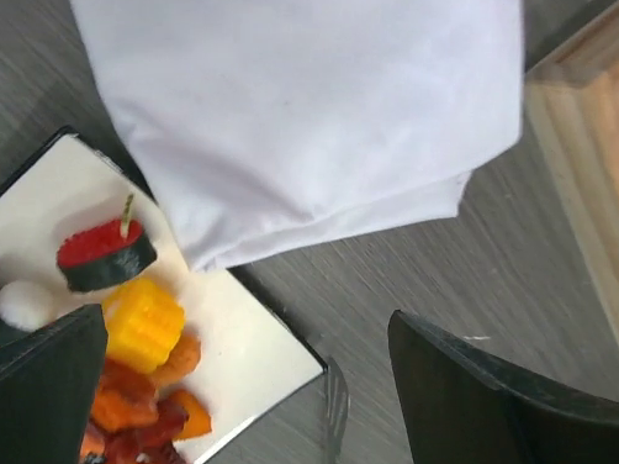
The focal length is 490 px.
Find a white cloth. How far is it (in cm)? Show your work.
Pixel: (295, 105)
Edge pixels: (112, 117), (519, 117)
Apparent size = 519 - 112 = 407 px
Physical size ≈ 23.2 cm
Distance = focal length · physical size / apparent size = 490 · 23.2 / 407 = 27.9 cm
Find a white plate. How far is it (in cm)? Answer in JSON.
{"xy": [254, 364], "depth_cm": 31.2}
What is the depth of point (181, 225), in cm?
24.5
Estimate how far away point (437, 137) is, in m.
0.280
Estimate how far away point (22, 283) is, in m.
0.251
